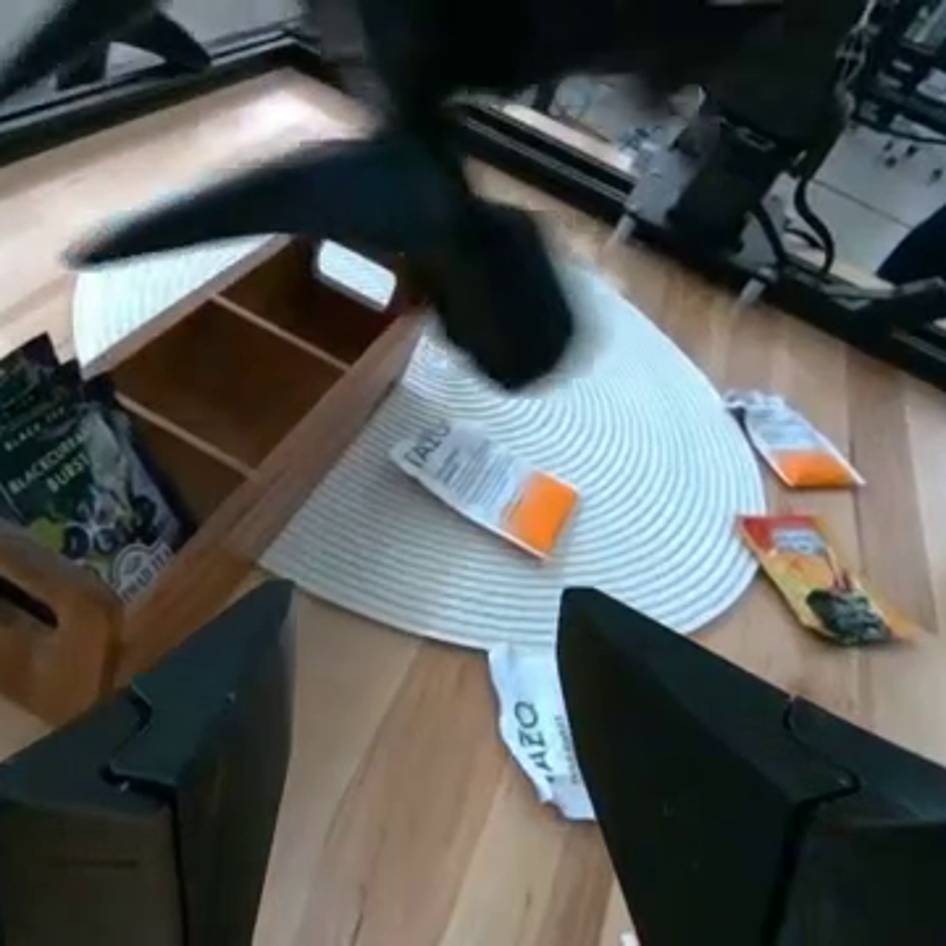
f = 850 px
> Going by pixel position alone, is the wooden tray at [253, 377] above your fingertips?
Yes
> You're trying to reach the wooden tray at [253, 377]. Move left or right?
Left
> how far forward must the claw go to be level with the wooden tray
24.5 centimeters
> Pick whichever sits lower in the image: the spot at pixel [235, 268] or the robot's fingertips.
The robot's fingertips
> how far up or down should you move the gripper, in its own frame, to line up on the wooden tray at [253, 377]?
2.3 centimeters down
